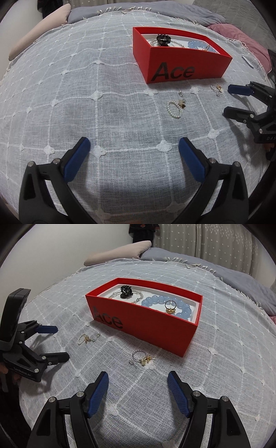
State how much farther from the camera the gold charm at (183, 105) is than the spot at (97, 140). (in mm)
21 mm
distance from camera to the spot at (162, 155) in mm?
95 mm
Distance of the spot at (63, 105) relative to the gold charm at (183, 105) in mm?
161 mm
